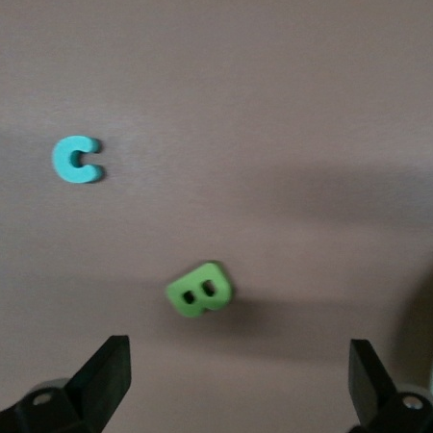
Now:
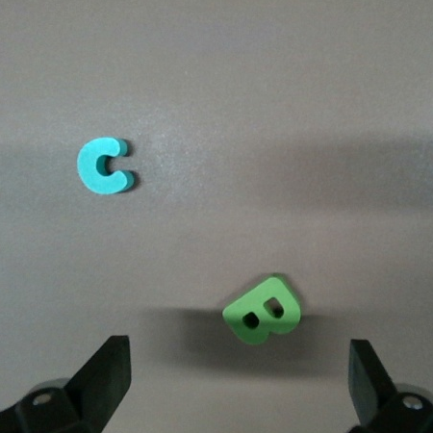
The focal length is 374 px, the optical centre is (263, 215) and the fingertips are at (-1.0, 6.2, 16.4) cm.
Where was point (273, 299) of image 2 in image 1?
[208, 281]
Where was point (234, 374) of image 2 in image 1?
[171, 342]
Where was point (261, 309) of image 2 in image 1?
[198, 288]
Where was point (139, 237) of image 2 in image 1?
[100, 221]
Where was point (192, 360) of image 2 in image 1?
[135, 326]
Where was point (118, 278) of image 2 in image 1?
[79, 255]
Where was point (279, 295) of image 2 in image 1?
[214, 278]
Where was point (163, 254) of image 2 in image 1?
[119, 237]
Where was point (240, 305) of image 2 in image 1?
[180, 284]
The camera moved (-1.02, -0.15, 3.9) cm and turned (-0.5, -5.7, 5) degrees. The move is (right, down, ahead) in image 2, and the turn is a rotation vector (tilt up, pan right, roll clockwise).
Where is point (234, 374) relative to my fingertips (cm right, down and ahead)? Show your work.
Same point in image 1: (171, 342)
Lens distortion: small
Without the rotation = (171, 342) rotated by (0.5, 5.7, -5) degrees = (221, 342)
Disparity in y = 342 − 374 = -32 px
Pixels from centre = 342 − 215 = 127 px
Depth = (focal length × move down − pixels from centre × move ahead) / disparity = (374 × (-0.15) − 127 × 3.9) / (-32) = (-56.1 − 495.3) / (-32) = -551.4 / (-32) = 17.2 cm
Right of the camera = (x − centre x) × depth / focal length = (234 − 263) × 17.2 / 374 = -1.3 cm
Down from the camera = (y − centre y) × depth / focal length = (374 − 215) × 17.2 / 374 = 7.3 cm
Offset = (right, down, depth) − fingertips = (-1.3, 7.3, 17.2) − (-1.0, 6.2, 16.4) = (-0.3, 1.1, 0.8) cm
Between the fingers? maybe
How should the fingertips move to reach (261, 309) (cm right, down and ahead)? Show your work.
Same point in image 1: (198, 288)
Lens distortion: small
Without the rotation = (198, 288) rotated by (0.5, 5.7, -5) degrees = (242, 288)
Disparity in y = 288 − 309 = -21 px
Pixels from centre = 288 − 215 = 73 px
Depth = (focal length × move down − pixels from centre × move ahead) / disparity = (374 × (-0.15) − 73 × 3.9) / (-21) = (-56.1 − 284.7) / (-21) = -340.8 / (-21) = 16.2 cm
Right of the camera = (x − centre x) × depth / focal length = (261 − 263) × 16.2 / 374 = -0.1 cm
Down from the camera = (y − centre y) × depth / focal length = (309 − 215) × 16.2 / 374 = 4.1 cm
Offset = (right, down, depth) − fingertips = (-0.1, 4.1, 16.2) − (-1.0, 6.2, 16.4) = (0.9, -2.1, -0.2) cm
Between the fingers? no
